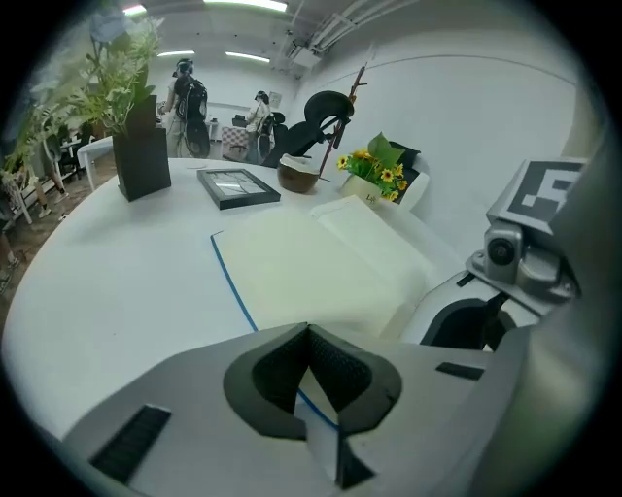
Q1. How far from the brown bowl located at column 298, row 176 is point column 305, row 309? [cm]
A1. approx 26.1 centimetres

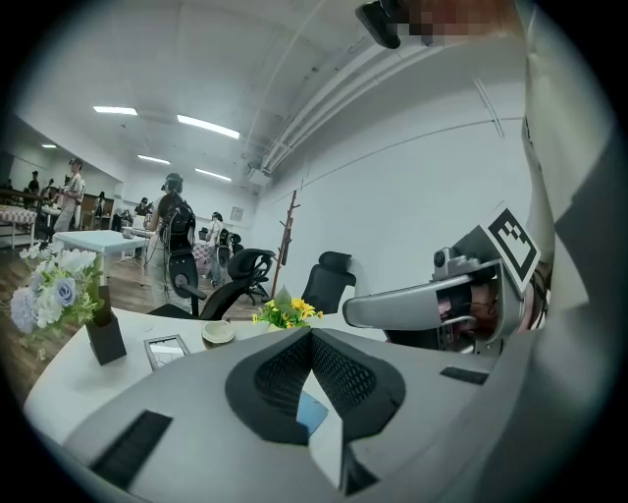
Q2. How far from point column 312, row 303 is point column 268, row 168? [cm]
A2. approx 335.5 centimetres

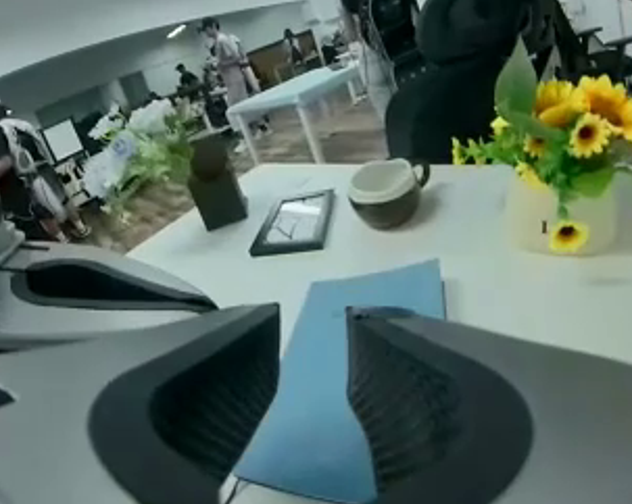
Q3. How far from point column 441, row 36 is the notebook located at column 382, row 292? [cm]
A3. approx 39.3 centimetres

